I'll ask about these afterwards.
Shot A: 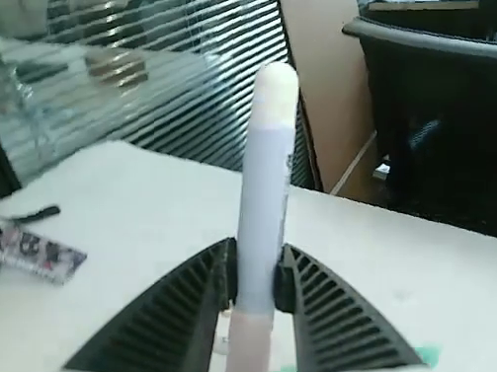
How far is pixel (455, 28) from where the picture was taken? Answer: That's 138.7 centimetres.
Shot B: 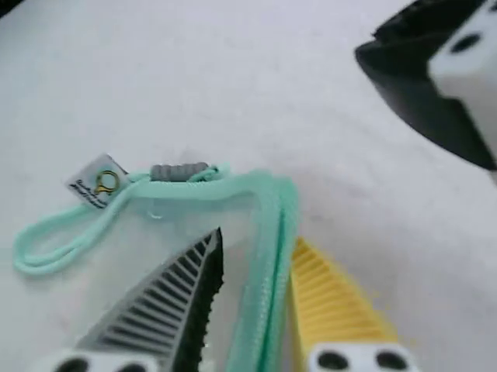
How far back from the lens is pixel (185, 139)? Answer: About 23.9 centimetres.
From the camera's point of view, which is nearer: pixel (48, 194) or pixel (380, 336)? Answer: Should be pixel (380, 336).
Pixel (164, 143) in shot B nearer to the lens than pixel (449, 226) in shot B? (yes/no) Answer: no
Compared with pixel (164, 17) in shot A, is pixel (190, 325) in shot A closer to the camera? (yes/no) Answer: yes
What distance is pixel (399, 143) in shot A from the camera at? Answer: Somewhere near 69.7 centimetres.
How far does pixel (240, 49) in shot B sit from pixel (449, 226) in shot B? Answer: I'd say 18.6 centimetres.
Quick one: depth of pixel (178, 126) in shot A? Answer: 103.3 centimetres or so.
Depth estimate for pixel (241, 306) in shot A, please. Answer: It's 13.4 centimetres away.
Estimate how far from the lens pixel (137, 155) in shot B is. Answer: Roughly 24.2 centimetres from the viewpoint.
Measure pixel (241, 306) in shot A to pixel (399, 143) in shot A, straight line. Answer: The distance is about 62.1 centimetres.
